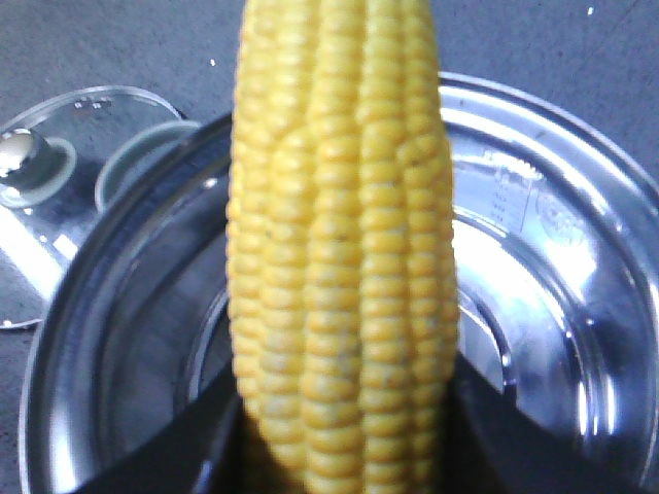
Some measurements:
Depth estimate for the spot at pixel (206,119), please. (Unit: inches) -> 17.2 in.
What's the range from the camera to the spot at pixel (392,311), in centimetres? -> 8.2 cm.
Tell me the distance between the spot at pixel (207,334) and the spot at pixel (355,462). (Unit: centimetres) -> 16.7 cm.
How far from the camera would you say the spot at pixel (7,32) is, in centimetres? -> 58.5 cm.
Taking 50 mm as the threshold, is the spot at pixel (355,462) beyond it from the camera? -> Yes.
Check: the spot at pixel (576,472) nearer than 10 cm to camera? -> Yes.
